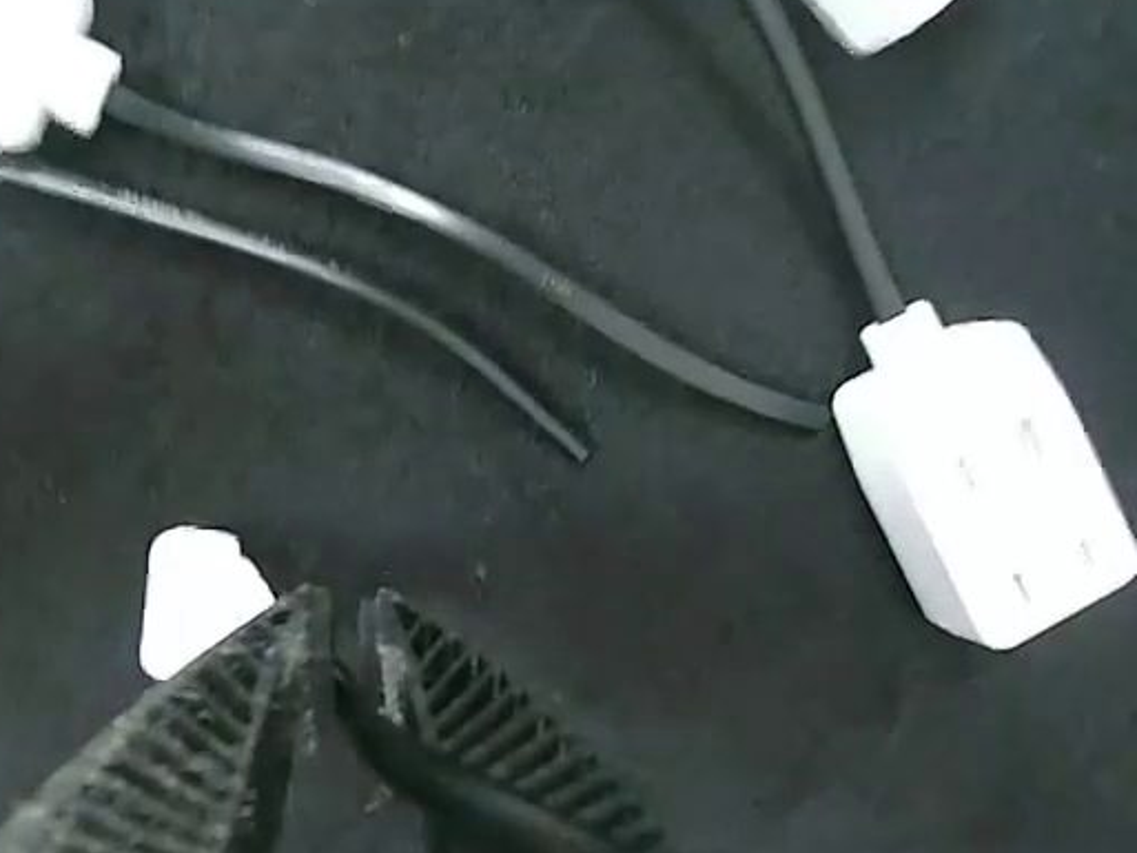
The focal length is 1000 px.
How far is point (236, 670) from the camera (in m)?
0.114
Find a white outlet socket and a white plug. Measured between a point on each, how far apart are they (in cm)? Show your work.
White outlet socket: pixel (994, 506), depth ≈ 16.1 cm
White plug: pixel (196, 603), depth ≈ 16.8 cm
Gap in the image plane ≈ 13.1 cm
Depth gap = 16.8 − 16.1 = 0.7 cm
Straight-line distance = √(gap in the image plane² + depth gap²) = √(13.1² + 0.7²) = 13.1 cm
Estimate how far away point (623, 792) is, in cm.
9.6
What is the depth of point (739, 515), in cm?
17.5
